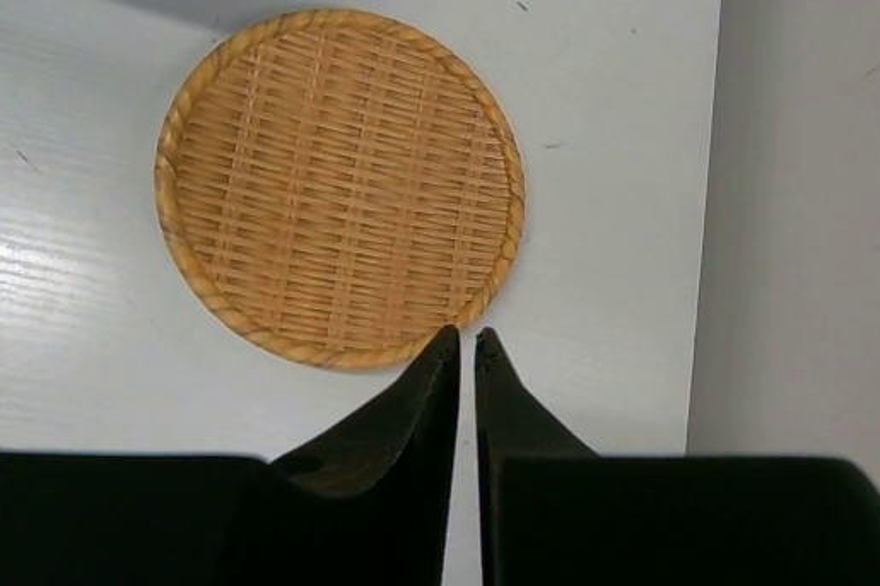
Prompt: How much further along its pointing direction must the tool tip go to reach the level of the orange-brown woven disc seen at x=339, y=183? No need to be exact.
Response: 16 cm.

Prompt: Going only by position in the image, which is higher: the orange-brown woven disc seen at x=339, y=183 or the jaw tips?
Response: The orange-brown woven disc seen at x=339, y=183.

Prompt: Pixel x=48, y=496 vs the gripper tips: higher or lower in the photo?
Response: Lower.

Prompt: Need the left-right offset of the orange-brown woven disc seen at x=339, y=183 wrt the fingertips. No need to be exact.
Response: 7 cm left.

